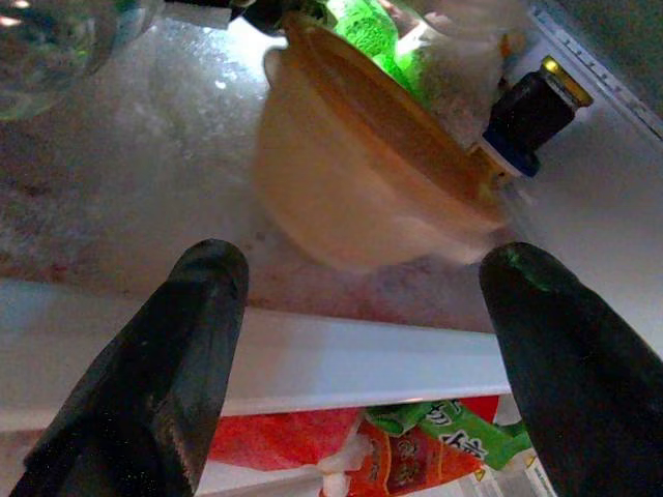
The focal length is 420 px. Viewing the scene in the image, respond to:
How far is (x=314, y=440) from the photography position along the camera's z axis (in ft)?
0.982

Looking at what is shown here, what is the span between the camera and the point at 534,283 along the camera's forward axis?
0.081m

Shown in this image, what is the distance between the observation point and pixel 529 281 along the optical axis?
3.23 inches

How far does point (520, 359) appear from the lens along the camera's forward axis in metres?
0.082

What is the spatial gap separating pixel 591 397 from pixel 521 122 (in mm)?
427

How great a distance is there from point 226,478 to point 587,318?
0.984ft

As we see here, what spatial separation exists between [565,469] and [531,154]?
0.437 metres

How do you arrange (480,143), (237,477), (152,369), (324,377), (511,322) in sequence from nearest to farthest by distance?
1. (152,369)
2. (511,322)
3. (324,377)
4. (237,477)
5. (480,143)

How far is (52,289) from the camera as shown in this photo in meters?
0.112

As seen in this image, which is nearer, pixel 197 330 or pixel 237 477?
pixel 197 330

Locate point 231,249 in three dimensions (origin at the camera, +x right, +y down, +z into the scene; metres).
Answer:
(-0.024, 0.000, 0.095)

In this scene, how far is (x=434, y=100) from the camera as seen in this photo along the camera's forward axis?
13.74 inches

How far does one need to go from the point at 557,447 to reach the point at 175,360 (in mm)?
64

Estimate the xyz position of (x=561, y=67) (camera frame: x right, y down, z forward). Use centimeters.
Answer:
(22.4, -17.9, 41.6)

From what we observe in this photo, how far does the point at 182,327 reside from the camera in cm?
6.7

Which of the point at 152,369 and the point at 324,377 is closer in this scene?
the point at 152,369

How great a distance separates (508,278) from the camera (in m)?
0.089

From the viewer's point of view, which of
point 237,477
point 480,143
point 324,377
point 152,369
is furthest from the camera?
point 480,143

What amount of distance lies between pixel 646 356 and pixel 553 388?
0.015 metres

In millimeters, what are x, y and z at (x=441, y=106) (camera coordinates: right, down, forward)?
(88, -119, 351)

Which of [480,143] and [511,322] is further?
[480,143]

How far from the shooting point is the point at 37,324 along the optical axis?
0.355 ft
